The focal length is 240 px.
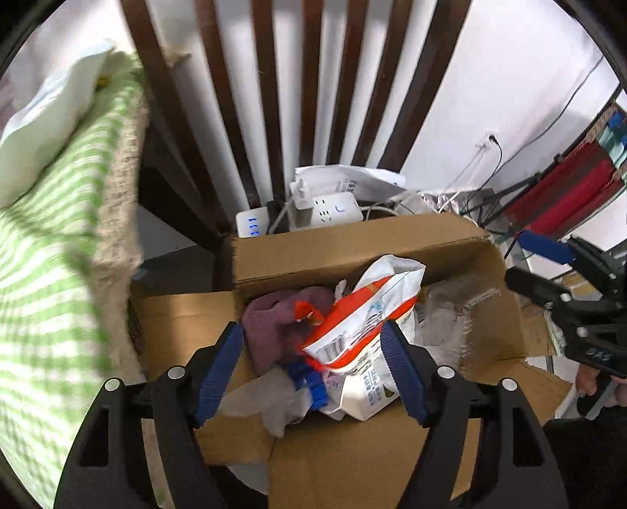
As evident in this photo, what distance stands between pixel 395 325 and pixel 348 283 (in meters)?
0.132

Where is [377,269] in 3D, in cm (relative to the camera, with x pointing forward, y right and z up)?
(20.3, 5.8, -0.6)

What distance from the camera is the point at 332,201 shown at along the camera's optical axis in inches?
16.82

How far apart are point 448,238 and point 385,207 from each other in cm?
25.1

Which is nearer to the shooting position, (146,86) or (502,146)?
(146,86)

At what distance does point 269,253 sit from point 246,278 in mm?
38

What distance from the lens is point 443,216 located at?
10.97 inches

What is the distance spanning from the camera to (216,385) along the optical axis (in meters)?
0.076

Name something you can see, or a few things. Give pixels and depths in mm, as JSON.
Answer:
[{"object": "cardboard box", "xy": [344, 254], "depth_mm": 224}, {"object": "snack bag", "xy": [364, 317], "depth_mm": 180}]

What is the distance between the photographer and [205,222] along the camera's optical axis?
0.481 metres

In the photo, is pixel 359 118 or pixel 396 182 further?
pixel 396 182

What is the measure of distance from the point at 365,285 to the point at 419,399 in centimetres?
13.2

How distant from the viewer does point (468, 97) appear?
16.24 inches

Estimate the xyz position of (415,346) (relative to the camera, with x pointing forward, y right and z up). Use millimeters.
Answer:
(88, 43, -34)

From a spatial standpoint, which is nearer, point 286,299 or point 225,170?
point 286,299

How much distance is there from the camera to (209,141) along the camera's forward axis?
266 millimetres

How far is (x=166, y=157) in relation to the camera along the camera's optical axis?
27.5 cm

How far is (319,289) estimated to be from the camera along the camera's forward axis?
0.232 metres
